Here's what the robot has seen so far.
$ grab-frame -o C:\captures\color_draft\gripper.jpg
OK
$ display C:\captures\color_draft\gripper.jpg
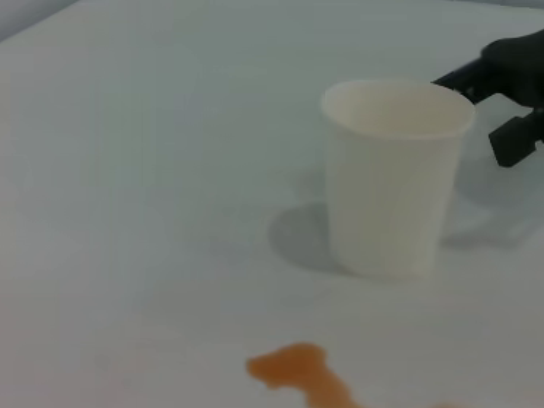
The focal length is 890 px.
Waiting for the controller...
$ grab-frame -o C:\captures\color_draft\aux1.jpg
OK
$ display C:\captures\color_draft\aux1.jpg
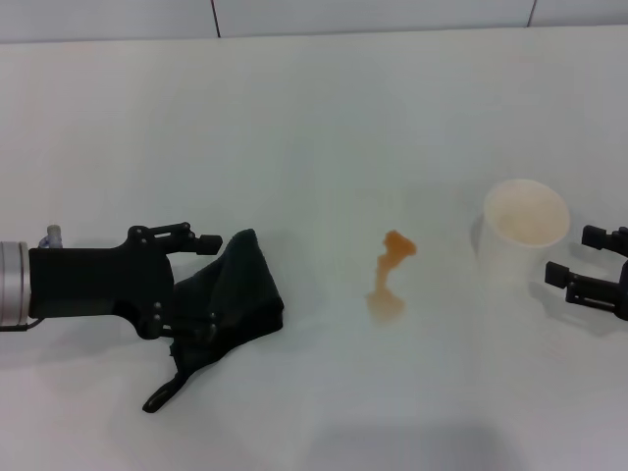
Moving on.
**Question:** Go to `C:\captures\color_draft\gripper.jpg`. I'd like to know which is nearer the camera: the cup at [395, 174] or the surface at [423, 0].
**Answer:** cup at [395, 174]

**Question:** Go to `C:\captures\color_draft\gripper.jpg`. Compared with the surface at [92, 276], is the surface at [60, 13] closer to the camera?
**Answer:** Nope.

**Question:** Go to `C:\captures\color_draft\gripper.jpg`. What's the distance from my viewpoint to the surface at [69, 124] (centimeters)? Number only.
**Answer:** 56.4

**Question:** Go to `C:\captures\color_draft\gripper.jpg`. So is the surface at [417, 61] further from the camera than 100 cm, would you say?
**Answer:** Nope.

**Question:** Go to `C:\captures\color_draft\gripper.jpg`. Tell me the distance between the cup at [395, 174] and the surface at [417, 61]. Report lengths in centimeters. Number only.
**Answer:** 33.2

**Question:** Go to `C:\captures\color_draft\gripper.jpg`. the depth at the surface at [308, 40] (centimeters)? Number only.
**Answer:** 73.4

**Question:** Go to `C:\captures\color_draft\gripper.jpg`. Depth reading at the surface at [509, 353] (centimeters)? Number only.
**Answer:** 38.4

